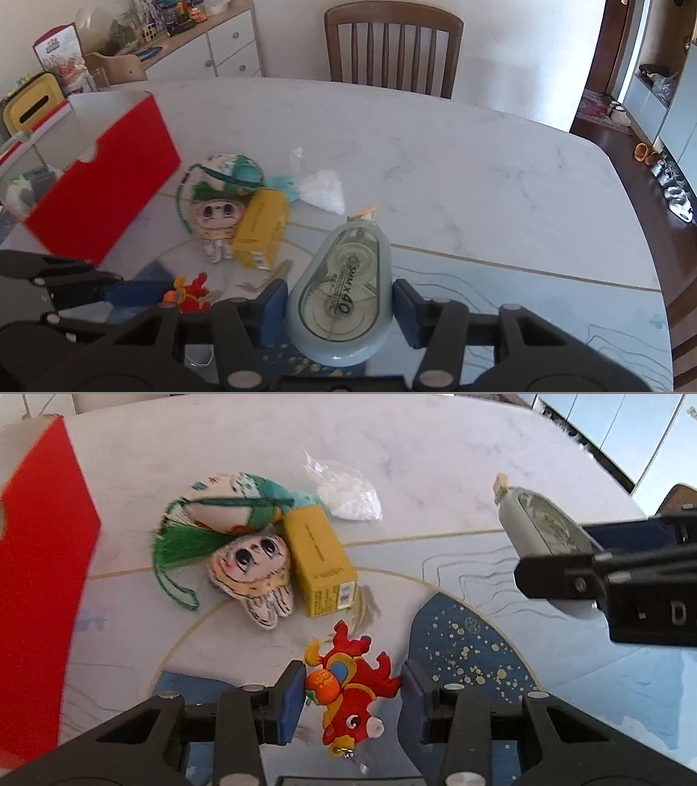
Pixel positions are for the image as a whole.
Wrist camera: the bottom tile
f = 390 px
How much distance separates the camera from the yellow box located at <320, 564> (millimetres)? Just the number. 234
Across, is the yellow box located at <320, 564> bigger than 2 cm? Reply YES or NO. YES
